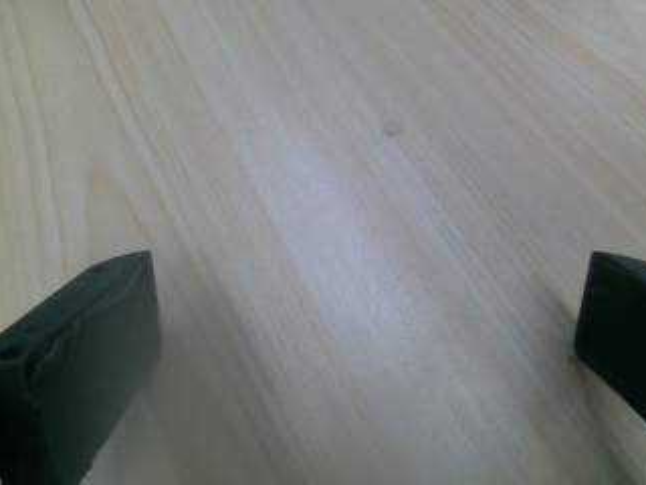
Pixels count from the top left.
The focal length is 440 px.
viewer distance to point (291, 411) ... 9 centimeters
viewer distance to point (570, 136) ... 12 centimeters
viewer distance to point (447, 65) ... 14 centimeters
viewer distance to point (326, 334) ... 10 centimeters
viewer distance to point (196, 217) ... 11 centimeters
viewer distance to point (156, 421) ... 9 centimeters
